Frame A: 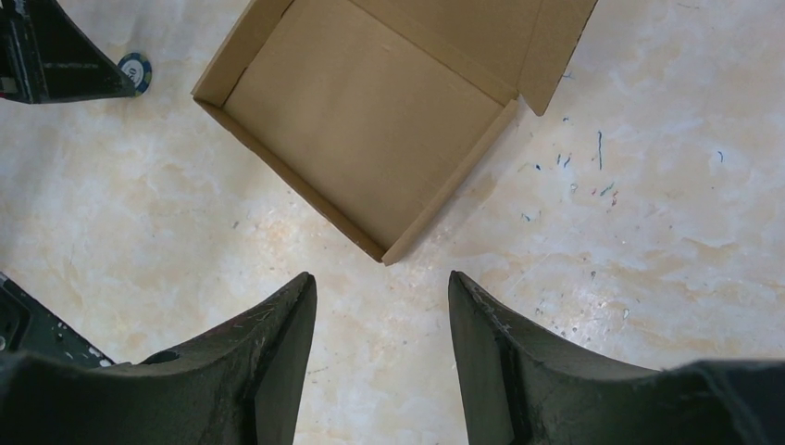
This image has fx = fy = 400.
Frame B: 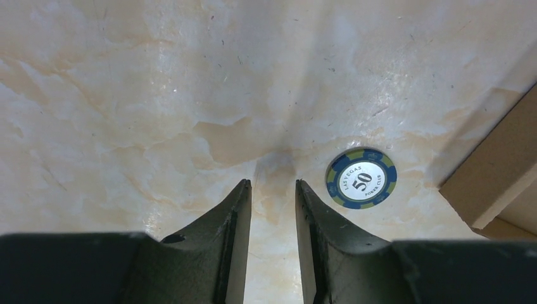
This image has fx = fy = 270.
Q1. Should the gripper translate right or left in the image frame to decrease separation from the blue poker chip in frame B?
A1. right

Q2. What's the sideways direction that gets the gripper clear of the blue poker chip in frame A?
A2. right

